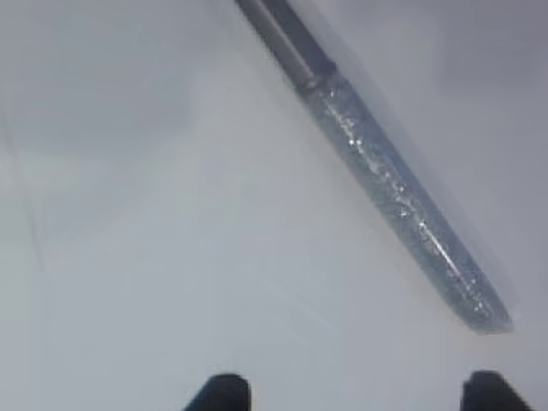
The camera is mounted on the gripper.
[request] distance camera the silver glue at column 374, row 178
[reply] approximately 9.2 in
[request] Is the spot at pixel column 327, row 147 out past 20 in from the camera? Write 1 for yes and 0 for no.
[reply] 0
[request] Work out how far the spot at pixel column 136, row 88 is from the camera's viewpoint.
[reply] approximately 9.1 in
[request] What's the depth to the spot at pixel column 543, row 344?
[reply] approximately 10.2 in
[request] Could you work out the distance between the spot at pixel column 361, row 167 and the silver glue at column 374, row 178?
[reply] approximately 0.2 in
